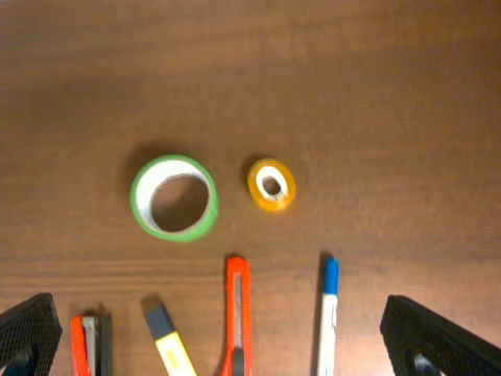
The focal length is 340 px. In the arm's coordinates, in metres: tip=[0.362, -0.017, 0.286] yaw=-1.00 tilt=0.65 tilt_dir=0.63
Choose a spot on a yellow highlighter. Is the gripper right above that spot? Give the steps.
Yellow highlighter: at (164, 333)
Spot straight below the gripper: (235, 274)
Gap right in the picture ≈ -0.075 m
Gap up in the picture ≈ -0.062 m
Picture right, in the arm's axes = (cos(yaw), sin(yaw)) = (cos(-1.00), sin(-1.00)) = (0.540, -0.841)
Picture up, in the arm's axes = (-sin(yaw), cos(yaw)) = (0.841, 0.540)
Move = gap right × picture right + gap up × picture up = -0.075 × (0.540, -0.841) + (-0.062) × (0.841, 0.540) = (-0.093, 0.030) m
Goal = tip + move = (0.362, -0.017) + (-0.093, 0.030) = (0.269, 0.013) m
Length of the move = √((-0.093)² + 0.030²) = 0.098 m
Lined up (within 0.02 m)? 0.098 ≥ 0.02, so no
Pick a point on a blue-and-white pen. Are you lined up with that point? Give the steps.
Blue-and-white pen: at (328, 311)
Spot straight below the gripper: (235, 274)
Gap right in the picture ≈ 0.099 m
Gap up in the picture ≈ -0.037 m
Picture right, in the arm's axes = (cos(yaw), sin(yaw)) = (cos(-1.00), sin(-1.00)) = (0.540, -0.841)
Picture up, in the arm's axes = (-sin(yaw), cos(yaw)) = (0.841, 0.540)
Move = gap right × picture right + gap up × picture up = 0.099 × (0.540, -0.841) + (-0.037) × (0.841, 0.540) = (0.022, -0.103) m
Goal = tip + move = (0.362, -0.017) + (0.022, -0.103) = (0.384, -0.120) m
Length of the move = √(0.022² + (-0.103)²) = 0.105 m
Lined up (within 0.02 m)? 0.105 ≥ 0.02, so no
